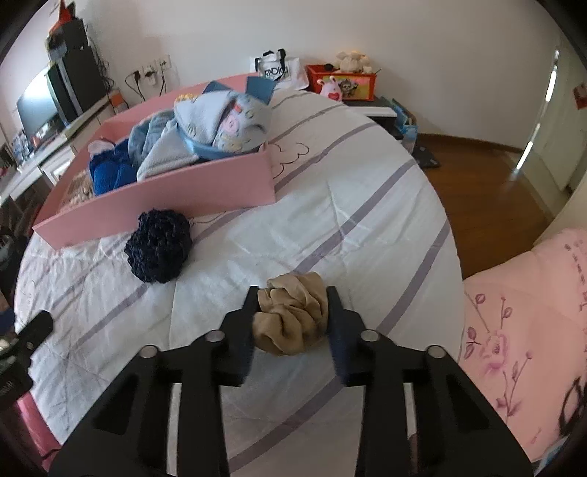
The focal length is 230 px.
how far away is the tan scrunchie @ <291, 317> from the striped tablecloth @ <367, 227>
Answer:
3 inches.
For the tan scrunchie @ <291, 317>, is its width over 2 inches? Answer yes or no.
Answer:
No.
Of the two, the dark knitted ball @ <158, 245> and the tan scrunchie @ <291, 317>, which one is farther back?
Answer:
The dark knitted ball.
